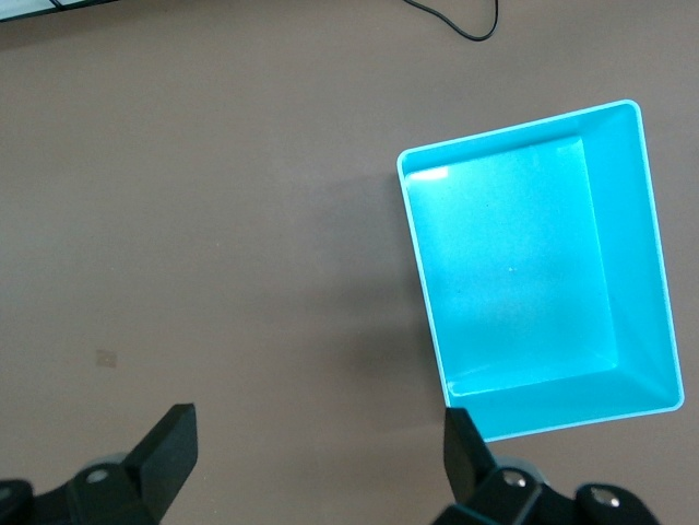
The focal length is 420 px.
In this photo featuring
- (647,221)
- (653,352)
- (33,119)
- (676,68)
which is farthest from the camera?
(33,119)

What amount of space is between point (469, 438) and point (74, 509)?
0.336ft

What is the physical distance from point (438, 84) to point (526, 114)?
114 mm

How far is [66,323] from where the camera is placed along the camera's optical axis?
0.581m

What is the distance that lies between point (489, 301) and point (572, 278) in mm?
105

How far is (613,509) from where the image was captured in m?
0.092

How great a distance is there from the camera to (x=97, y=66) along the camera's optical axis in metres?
0.547

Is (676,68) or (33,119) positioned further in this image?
(33,119)

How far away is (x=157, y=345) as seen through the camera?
0.574 meters

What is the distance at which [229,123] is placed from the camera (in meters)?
0.541

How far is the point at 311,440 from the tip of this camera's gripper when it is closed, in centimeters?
44.5

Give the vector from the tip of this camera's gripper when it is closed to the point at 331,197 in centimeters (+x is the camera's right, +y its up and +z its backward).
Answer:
(-1.6, 14.5, -37.6)

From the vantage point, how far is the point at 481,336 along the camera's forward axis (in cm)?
53.7

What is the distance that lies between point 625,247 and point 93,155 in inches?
26.23

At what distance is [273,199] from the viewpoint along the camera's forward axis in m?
0.545

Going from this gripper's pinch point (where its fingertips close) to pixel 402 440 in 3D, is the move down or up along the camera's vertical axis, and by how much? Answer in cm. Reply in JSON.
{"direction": "down", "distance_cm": 17.4}

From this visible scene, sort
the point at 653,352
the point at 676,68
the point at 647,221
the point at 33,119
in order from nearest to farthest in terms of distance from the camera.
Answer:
the point at 647,221, the point at 653,352, the point at 676,68, the point at 33,119

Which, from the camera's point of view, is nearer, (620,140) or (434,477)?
(620,140)

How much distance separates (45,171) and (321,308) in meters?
0.417

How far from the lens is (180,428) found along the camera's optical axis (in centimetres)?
13.6

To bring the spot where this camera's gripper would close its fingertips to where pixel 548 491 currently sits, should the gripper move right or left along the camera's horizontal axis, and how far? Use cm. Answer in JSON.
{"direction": "right", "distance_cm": 6.1}

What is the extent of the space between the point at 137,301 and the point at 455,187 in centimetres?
44.7

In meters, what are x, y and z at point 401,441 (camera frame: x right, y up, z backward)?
(0.065, -0.235, -0.560)

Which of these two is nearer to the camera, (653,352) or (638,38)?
(653,352)

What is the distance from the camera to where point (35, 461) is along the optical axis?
1.976ft

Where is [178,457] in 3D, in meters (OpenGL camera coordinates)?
(-0.056, -0.062, -0.135)

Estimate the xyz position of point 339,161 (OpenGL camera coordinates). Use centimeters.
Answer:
(-1.7, 13.0, -53.5)
